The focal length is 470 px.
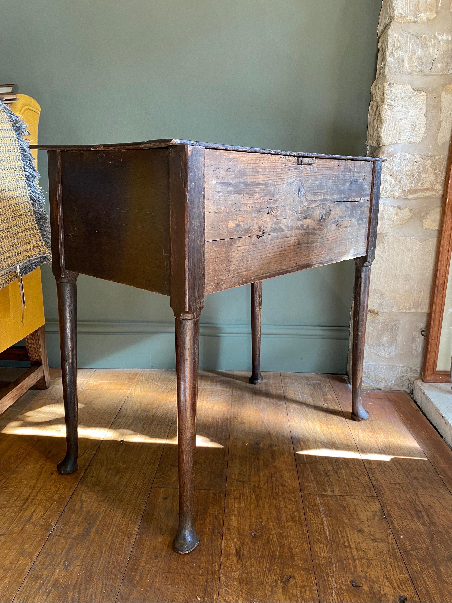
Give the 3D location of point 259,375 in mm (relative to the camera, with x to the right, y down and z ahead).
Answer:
(124, 270, 1722)

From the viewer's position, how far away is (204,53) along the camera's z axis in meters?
1.59

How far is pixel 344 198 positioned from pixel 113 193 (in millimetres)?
596

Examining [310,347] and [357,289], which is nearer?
[357,289]

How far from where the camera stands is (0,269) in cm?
118

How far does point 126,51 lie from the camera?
160cm

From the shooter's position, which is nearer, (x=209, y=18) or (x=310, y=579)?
(x=310, y=579)

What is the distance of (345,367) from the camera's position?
5.92 feet

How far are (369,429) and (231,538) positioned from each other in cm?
63

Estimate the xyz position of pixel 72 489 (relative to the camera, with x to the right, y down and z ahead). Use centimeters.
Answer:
(-37, 45, 112)

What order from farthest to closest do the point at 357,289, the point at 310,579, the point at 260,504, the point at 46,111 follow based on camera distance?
the point at 46,111
the point at 357,289
the point at 260,504
the point at 310,579

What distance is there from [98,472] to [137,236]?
0.65 m

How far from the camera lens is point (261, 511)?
3.45ft

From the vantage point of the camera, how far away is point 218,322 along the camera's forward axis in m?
1.80

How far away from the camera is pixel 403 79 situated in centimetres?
146

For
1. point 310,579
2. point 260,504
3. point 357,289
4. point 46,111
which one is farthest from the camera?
point 46,111

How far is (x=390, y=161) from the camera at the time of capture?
1.50 metres

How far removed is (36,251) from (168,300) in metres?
0.56

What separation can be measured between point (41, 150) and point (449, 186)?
1363 mm

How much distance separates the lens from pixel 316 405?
1563mm

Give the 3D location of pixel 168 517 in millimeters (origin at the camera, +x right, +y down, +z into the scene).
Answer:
(-127, 475, 1034)

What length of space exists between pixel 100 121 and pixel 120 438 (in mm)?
1082
